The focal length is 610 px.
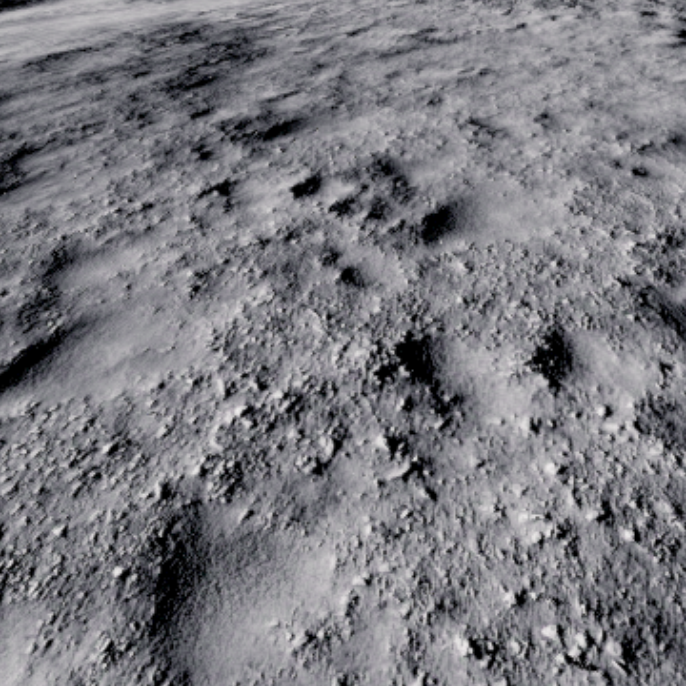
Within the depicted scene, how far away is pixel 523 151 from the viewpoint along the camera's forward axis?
8.00 meters

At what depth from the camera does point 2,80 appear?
13634mm

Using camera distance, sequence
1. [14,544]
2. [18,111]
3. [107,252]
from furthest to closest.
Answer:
[18,111]
[107,252]
[14,544]

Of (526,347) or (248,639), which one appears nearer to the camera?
(248,639)

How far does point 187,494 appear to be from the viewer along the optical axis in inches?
152

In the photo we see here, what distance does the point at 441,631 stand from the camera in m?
3.12

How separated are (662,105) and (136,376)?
353 inches

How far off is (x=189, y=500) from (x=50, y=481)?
3.11ft

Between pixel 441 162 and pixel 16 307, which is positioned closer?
pixel 16 307

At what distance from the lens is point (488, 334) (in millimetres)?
4906

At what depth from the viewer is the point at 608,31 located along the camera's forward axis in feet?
47.1

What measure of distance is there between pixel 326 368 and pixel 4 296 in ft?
11.1

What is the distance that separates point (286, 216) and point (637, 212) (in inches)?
151

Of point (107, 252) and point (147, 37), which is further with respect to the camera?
point (147, 37)

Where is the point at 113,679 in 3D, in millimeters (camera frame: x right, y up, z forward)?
(-1064, -1534, 3052)

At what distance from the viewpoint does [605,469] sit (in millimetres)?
3804

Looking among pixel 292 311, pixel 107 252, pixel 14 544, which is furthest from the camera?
pixel 107 252

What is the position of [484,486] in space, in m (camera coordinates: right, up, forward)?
(0.85, -0.83, 3.76)

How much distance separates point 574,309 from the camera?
5.10 meters

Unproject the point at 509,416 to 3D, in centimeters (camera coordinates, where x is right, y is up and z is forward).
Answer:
(112, -47, 419)

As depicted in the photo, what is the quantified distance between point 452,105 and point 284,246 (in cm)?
532

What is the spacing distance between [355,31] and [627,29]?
721 cm

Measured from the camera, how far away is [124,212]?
722 cm
